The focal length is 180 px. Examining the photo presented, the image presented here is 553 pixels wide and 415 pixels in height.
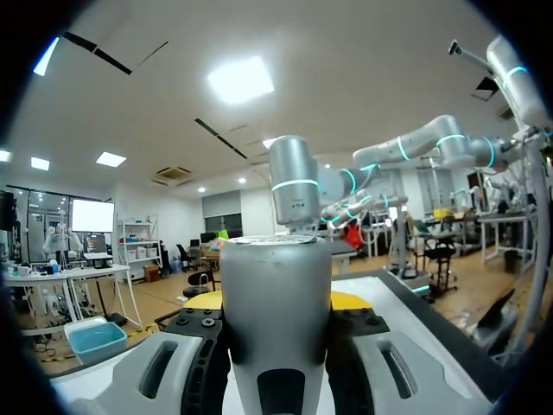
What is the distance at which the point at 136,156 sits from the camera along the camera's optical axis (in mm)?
2538

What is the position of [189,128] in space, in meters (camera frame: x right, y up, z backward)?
(-1.362, 1.279, -2.279)

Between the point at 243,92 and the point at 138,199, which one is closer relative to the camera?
the point at 243,92

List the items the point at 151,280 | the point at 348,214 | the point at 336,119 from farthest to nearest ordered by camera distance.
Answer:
the point at 151,280
the point at 336,119
the point at 348,214

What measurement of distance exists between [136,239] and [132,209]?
2.630 feet

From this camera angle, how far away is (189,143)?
8.886 ft

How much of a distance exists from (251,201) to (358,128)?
3587mm

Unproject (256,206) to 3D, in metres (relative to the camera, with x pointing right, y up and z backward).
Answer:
(-0.720, 0.225, -5.337)

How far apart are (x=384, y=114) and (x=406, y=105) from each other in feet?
1.42

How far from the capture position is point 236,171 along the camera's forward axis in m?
4.36

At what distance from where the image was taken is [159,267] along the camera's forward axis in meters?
3.84

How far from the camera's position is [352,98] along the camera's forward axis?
2.02m

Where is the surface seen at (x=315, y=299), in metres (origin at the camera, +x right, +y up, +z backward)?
(0.015, -0.036, -0.069)

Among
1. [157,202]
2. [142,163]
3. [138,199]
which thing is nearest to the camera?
[142,163]

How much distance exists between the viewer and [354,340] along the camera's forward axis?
52 millimetres

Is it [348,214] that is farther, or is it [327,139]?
[327,139]

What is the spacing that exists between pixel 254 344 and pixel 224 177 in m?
4.86

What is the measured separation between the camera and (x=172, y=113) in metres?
1.83

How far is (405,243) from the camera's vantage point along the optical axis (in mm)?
1916

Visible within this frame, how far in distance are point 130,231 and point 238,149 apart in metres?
3.43

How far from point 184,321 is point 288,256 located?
0.06 m

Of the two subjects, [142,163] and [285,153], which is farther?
[142,163]

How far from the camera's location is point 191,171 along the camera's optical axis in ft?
12.79
